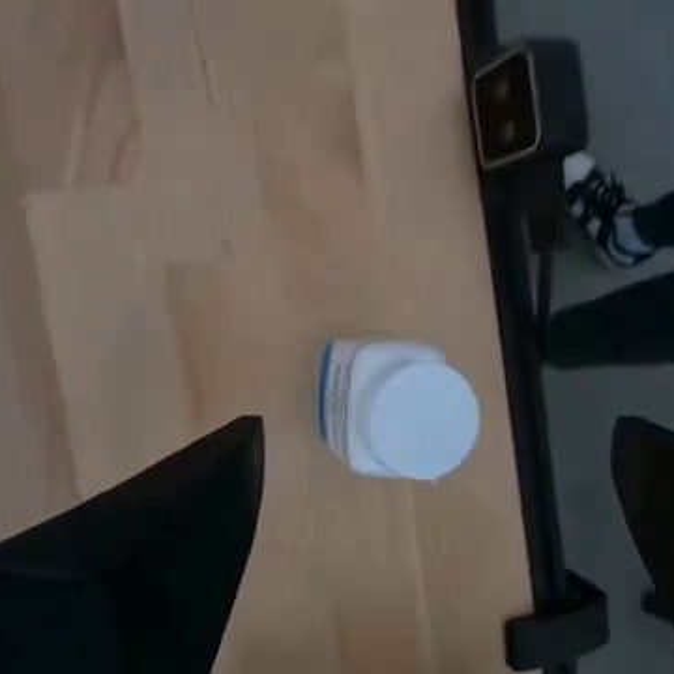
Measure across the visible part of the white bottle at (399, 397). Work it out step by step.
Physical span: about 4.9 cm
Edge pixels: (397, 477), (402, 341)
Span in the image = sqrt((402 - 397)^2 + (477 - 341)^2) = 136 px
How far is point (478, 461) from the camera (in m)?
0.30
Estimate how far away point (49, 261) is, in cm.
23.5
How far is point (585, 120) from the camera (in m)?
0.25
